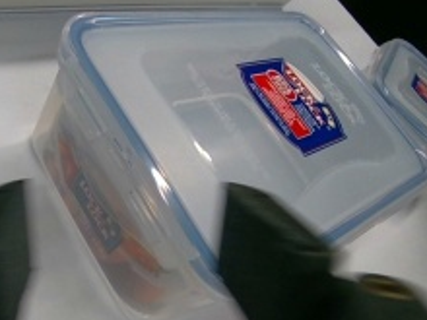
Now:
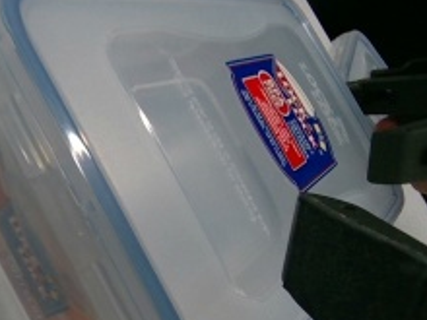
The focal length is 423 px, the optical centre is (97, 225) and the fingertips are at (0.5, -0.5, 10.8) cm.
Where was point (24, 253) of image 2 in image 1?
[91, 206]
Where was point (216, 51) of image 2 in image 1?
[229, 59]
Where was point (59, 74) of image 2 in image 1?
[108, 76]
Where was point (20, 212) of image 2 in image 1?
[87, 175]
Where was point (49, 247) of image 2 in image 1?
[108, 194]
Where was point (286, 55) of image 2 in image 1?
[298, 58]
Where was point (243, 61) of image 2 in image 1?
[253, 63]
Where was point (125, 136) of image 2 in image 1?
[153, 111]
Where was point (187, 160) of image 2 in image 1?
[204, 134]
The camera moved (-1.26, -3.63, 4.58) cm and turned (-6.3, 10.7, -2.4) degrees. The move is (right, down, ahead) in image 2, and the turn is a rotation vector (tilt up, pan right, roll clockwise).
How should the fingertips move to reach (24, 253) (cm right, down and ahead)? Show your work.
Same point in image 1: (91, 206)
Lens distortion: small
With the camera's turn undone = (91, 206) rotated by (6.3, -10.7, 2.4) degrees = (12, 156)
Shift in y = 156 − 253 = -97 px
Pixels from centre = 156 − 225 = -69 px
Depth = (focal length × move down − pixels from centre × move ahead) / shift = (423 × (-3.63) − (-69) × 4.58) / (-97) = (-1535.49 − (-316.02)) / (-97) = -1219.47 / (-97) = 12.6 cm
Right of the camera = (x − centre x) × depth / focal length = (24 − 97) × 12.6 / 423 = -2.2 cm
Down from the camera = (y − centre y) × depth / focal length = (253 − 225) × 12.6 / 423 = 0.8 cm
Offset = (right, down, depth) − fingertips = (-2.2, 0.8, 12.6) − (0.5, -0.5, 10.8) = (-2.7, 1.3, 1.8) cm
Between the fingers? maybe
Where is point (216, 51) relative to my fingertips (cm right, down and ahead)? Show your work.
Same point in image 1: (229, 59)
Lens distortion: small
With the camera's turn undone = (229, 59) rotated by (6.3, -10.7, 2.4) degrees = (158, 15)
Shift in x = 158 − 216 = -58 px
Pixels from centre = 158 − 97 = 61 px
Depth = (focal length × move right − pixels from centre × move ahead) / shift = (423 × (-1.26) − 61 × 4.58) / (-58) = (-532.98 − 279.38) / (-58) = -812.36 / (-58) = 14.0 cm
Right of the camera = (x − centre x) × depth / focal length = (216 − 97) × 14.0 / 423 = 3.9 cm
Down from the camera = (y − centre y) × depth / focal length = (51 − 225) × 14.0 / 423 = -5.8 cm
Offset = (right, down, depth) − fingertips = (3.9, -5.8, 14.0) − (0.5, -0.5, 10.8) = (3.4, -5.3, 3.2) cm
Between the fingers? no
